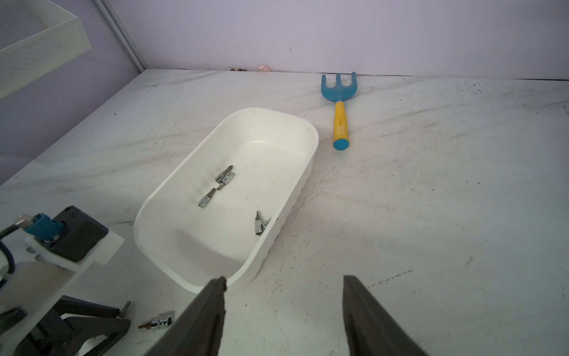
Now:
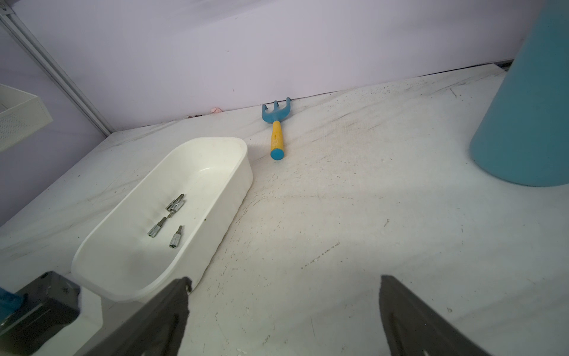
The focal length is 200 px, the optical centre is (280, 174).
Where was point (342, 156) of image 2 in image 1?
[417, 164]
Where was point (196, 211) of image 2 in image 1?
[248, 190]
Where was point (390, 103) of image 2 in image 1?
[481, 108]
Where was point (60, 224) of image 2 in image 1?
[102, 166]
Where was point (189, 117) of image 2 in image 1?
[232, 69]
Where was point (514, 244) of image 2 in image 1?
out of view
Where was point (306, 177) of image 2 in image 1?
[373, 180]
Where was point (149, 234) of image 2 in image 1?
[199, 204]
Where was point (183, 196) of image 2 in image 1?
[232, 168]
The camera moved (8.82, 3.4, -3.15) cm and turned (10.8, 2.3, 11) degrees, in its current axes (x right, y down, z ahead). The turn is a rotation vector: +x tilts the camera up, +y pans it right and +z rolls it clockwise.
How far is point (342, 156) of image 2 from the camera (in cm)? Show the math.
In image 1: (417, 164)
Lens distortion: small
Without the rotation = (417, 164) rotated by (-10.8, -2.3, -11) degrees = (404, 177)
Parallax in x = 404 - 342 = 62 px
Pixels from centre = 404 - 280 = 124 px
Depth = (focal length * move right - pixels from centre * move ahead) / parallax = (200 * 8.82 - 124 * (-3.15)) / 62 = (1764 - (-390.6)) / 62 = 2154.6 / 62 = 34.8 cm
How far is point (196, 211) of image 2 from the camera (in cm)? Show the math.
In image 1: (248, 190)
Lens distortion: small
Without the rotation = (248, 190) rotated by (-10.8, -2.3, -11) degrees = (246, 236)
Parallax in x = 246 - 196 = 50 px
Pixels from centre = 246 - 280 = -34 px
Depth = (focal length * move right - pixels from centre * move ahead) / parallax = (200 * 8.82 - (-34) * (-3.15)) / 50 = (1764 - 107.1) / 50 = 1656.9 / 50 = 33.1 cm
